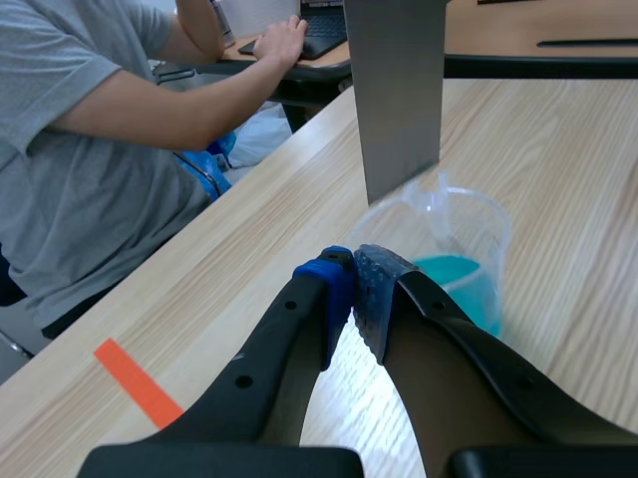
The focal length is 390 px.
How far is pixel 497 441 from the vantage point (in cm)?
6.4

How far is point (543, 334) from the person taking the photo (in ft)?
0.829

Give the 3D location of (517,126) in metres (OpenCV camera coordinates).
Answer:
(0.211, -0.129, 0.421)

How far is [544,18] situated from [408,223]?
0.549 meters

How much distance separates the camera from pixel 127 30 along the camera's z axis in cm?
69.2

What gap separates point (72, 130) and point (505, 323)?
582mm

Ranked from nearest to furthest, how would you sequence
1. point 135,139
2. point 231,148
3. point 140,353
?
point 140,353 → point 135,139 → point 231,148

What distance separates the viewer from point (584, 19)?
55.6 cm

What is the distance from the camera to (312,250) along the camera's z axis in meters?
0.376

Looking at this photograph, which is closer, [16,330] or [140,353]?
[140,353]

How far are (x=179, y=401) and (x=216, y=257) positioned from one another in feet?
0.515

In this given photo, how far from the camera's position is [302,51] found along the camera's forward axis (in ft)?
2.651

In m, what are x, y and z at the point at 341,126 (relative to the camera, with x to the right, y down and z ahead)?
(0.026, -0.164, 0.539)

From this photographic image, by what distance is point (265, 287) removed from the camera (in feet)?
1.176

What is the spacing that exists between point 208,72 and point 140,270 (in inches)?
28.76

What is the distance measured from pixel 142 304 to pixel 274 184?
204mm

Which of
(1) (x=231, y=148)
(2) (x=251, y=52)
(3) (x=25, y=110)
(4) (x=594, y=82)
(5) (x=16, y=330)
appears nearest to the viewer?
(4) (x=594, y=82)

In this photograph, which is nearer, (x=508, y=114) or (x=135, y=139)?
(x=508, y=114)

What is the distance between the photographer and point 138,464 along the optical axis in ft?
0.143

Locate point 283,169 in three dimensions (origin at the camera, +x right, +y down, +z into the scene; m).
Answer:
(-0.050, -0.098, 0.502)

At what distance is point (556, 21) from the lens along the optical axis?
58.0 cm

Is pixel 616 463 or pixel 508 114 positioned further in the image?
pixel 508 114

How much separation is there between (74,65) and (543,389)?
0.620m
